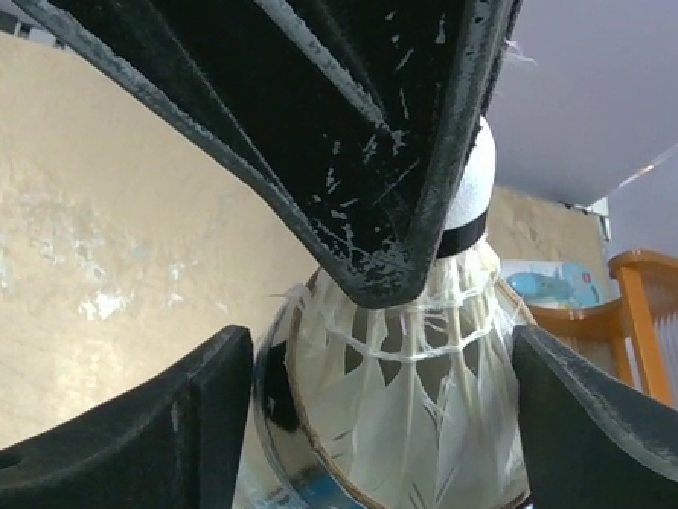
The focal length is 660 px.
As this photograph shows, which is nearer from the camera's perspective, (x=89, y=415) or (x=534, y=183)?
(x=89, y=415)

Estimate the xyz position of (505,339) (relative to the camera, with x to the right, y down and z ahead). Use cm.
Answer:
(3.3, 1.7, 13.0)

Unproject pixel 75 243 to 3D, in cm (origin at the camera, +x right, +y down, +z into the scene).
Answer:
(-20.4, -0.9, 53.0)

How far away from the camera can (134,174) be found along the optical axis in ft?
1.90

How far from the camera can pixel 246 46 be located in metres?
0.08

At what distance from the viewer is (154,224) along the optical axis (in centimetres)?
56.6

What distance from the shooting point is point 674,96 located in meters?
0.69

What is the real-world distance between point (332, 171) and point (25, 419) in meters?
0.44

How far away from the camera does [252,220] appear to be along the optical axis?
60.8cm

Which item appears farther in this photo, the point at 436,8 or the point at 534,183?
the point at 534,183

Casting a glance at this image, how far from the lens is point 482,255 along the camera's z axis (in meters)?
0.12

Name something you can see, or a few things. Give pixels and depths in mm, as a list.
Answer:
- tube (302, 503): 145 mm

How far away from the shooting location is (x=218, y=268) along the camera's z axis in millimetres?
572

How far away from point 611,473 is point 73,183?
1.767 feet

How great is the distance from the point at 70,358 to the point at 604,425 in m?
0.47

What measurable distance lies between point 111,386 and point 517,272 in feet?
1.40

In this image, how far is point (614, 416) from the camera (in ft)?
0.29

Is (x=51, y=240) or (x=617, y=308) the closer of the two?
(x=51, y=240)
